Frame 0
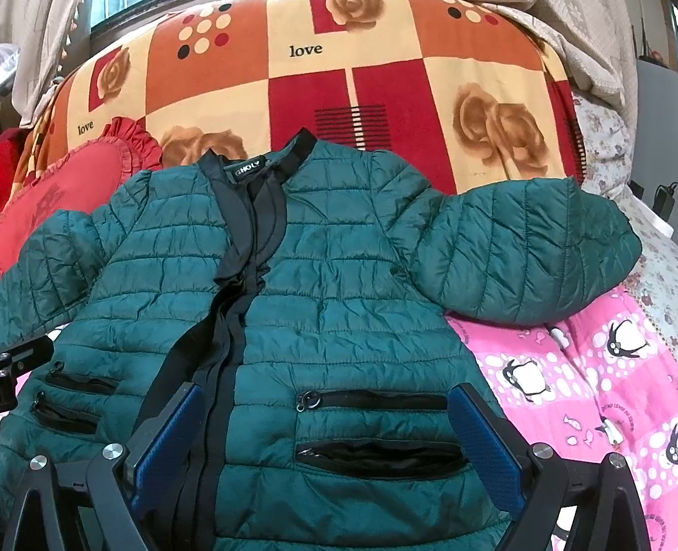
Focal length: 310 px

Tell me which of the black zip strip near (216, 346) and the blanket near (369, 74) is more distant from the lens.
the blanket
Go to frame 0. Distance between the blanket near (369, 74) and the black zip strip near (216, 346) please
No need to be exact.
0.45m
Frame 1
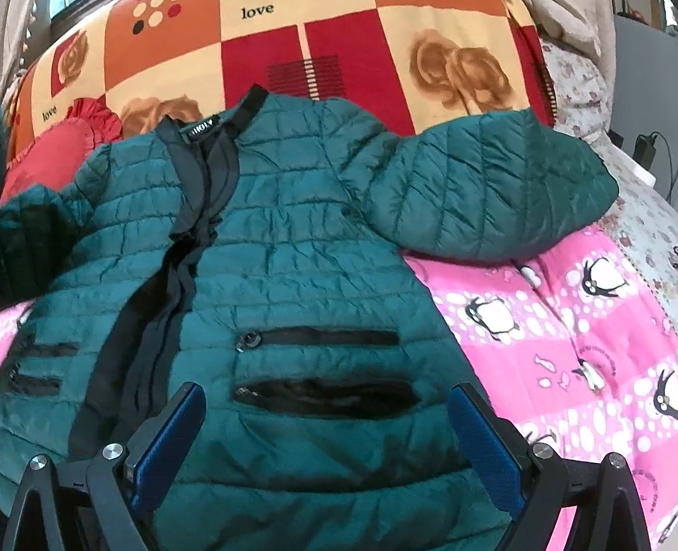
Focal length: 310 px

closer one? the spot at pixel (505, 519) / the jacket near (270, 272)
the spot at pixel (505, 519)
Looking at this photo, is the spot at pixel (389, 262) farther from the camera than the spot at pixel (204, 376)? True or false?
true
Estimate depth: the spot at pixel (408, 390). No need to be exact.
0.18m
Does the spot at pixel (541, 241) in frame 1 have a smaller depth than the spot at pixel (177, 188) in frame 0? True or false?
true
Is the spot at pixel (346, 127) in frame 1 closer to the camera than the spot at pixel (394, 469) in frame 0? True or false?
false
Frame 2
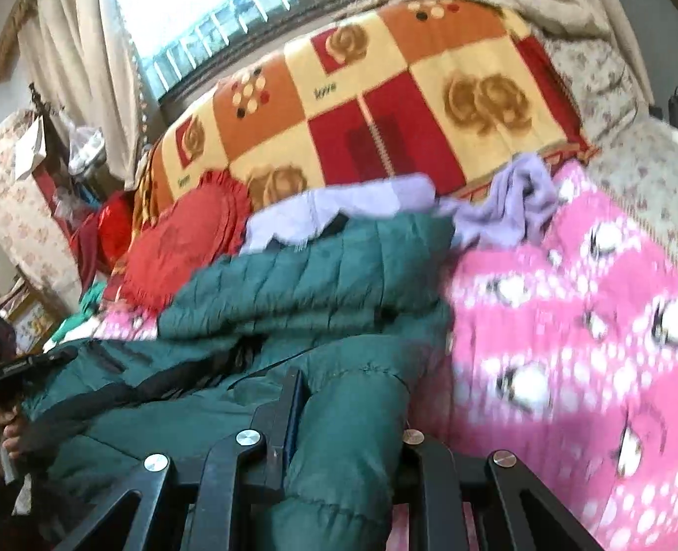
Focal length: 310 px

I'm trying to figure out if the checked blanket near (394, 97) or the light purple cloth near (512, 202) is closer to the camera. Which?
the light purple cloth
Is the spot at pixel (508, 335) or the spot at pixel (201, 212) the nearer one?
the spot at pixel (508, 335)
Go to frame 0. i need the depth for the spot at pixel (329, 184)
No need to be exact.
0.39m
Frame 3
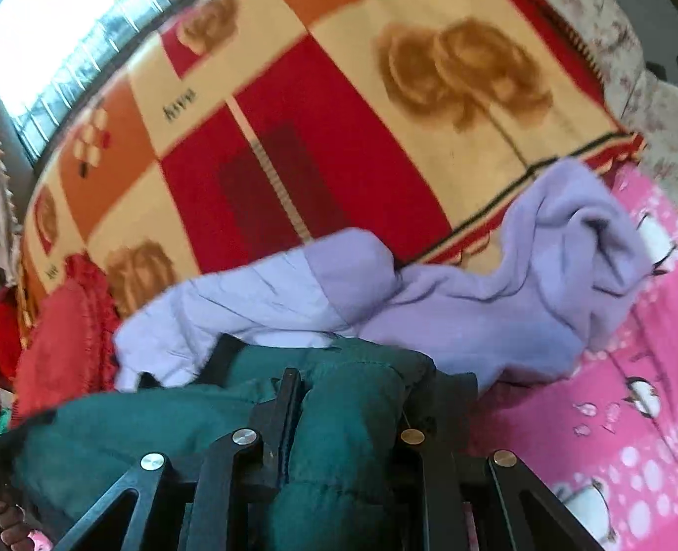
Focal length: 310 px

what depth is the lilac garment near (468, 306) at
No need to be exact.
0.26m
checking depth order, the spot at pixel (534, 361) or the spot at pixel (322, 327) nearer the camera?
the spot at pixel (534, 361)
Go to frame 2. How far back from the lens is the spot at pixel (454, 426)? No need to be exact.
0.21m
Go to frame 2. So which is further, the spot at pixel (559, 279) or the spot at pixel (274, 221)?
the spot at pixel (274, 221)
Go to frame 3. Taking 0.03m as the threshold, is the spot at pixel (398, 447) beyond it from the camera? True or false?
true
